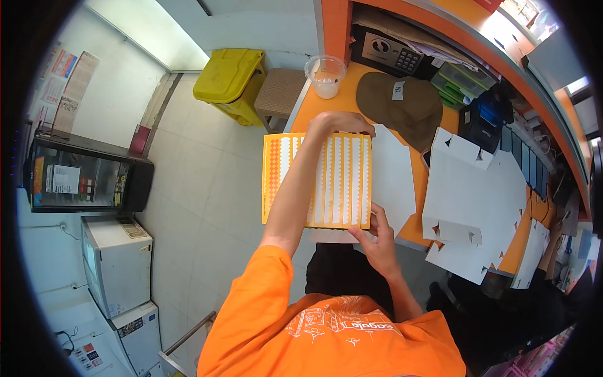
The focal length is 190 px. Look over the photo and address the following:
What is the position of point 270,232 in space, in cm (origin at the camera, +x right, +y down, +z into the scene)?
(-6.4, 6.5, 28.2)

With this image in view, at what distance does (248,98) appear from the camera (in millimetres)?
977

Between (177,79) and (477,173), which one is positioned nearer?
(477,173)

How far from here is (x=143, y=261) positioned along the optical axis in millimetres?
1328

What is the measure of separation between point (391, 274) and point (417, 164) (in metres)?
0.28

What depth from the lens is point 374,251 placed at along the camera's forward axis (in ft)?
0.96

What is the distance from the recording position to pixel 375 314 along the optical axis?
0.968ft

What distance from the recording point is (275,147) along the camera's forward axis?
0.35 metres

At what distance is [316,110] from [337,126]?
0.19 m

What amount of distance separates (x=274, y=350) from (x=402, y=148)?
47.2cm

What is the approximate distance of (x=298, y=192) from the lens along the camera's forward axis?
0.965ft

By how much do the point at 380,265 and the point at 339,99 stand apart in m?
0.40

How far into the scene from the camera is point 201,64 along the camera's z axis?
1.48 meters

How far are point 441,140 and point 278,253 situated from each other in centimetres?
44.5

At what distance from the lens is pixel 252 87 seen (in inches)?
38.28

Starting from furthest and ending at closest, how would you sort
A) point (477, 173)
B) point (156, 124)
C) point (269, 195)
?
point (156, 124) > point (477, 173) > point (269, 195)

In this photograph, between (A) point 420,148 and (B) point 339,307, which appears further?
(A) point 420,148

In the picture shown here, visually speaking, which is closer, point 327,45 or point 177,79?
point 327,45

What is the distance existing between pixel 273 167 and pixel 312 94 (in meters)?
0.24

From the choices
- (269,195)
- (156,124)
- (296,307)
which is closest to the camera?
(296,307)

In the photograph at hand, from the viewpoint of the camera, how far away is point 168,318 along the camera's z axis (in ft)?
4.74

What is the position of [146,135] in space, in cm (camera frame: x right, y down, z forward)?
(-197.7, -63.7, 157.6)

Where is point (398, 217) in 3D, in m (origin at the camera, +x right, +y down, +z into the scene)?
(0.200, 0.065, 0.418)
